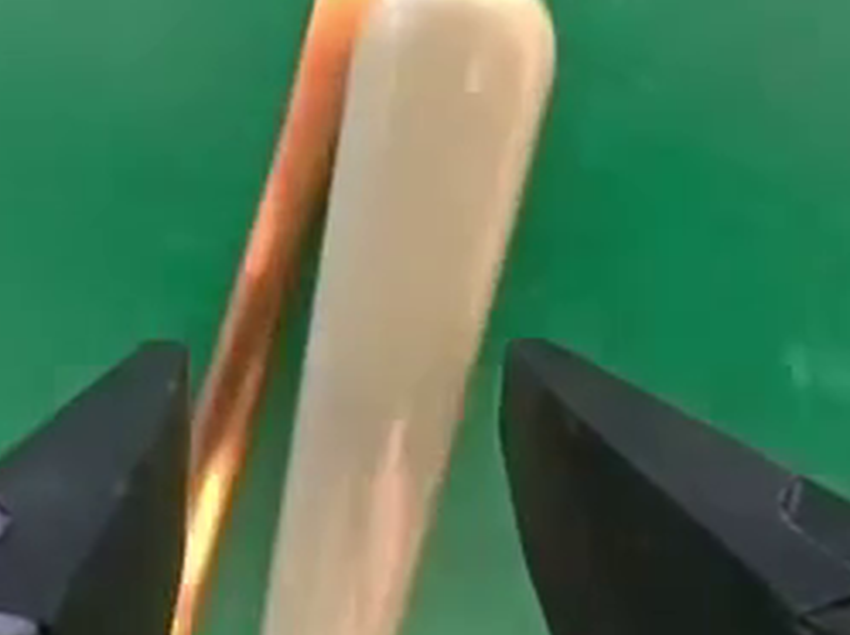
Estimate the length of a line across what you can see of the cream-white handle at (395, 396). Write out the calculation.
Actual span ≈ 1.7 cm
Endpoints: (303, 373), (459, 413)
Apparent span = √((459 - 303)² + (413 - 373)²) = 161 px
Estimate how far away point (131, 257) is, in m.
0.126
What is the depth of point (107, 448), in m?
0.079
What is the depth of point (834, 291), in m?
0.114
